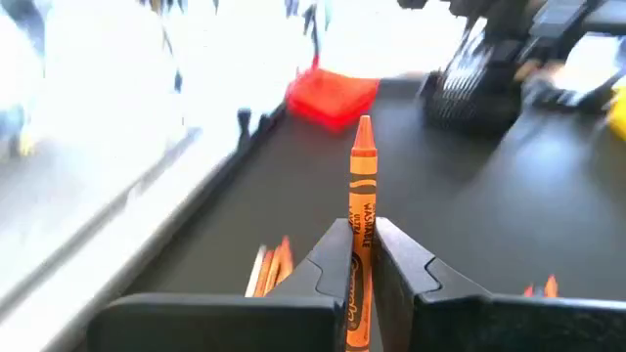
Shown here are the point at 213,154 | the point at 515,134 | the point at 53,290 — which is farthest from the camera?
the point at 213,154

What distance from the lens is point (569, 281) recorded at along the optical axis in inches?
11.93

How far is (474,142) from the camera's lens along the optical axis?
478 mm

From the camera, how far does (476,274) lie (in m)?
0.318

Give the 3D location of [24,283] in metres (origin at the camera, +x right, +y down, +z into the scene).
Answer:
(-0.341, 0.122, 0.367)

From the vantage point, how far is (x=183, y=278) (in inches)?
13.69

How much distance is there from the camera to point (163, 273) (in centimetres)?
35.4

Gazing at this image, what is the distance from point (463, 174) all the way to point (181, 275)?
375 millimetres

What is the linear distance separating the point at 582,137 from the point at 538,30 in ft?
0.559

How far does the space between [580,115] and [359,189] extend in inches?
23.11

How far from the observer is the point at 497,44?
487mm

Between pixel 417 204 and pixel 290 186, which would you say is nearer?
pixel 417 204

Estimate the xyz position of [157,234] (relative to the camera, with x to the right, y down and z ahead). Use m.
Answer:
(-0.188, 0.066, 0.375)

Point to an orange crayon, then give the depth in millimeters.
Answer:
(362, 191), 93 millimeters

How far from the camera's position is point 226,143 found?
571 mm

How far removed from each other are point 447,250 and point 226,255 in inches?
9.76

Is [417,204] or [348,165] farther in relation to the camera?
[348,165]

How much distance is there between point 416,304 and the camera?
0.054 m
